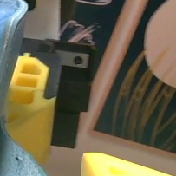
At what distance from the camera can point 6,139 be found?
0.117 m

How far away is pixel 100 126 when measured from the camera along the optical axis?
0.860 m

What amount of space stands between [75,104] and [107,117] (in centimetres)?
63.3

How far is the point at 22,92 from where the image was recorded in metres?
0.165

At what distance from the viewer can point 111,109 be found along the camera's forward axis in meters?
0.849

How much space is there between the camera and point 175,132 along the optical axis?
2.964ft

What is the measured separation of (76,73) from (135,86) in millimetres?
619

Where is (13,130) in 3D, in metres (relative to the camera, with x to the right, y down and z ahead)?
(-0.033, 0.019, 0.152)

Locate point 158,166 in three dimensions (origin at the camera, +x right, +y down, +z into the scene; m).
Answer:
(0.169, 0.191, 0.931)

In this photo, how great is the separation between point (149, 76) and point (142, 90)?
0.121 ft

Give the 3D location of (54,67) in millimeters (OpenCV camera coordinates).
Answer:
(-18, -11, 188)

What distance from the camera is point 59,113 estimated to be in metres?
0.226

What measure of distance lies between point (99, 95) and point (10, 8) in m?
0.696

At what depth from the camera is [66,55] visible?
22.4 cm

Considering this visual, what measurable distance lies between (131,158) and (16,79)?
2.527 feet

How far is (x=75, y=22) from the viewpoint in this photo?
2.450ft

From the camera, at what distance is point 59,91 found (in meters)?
0.224
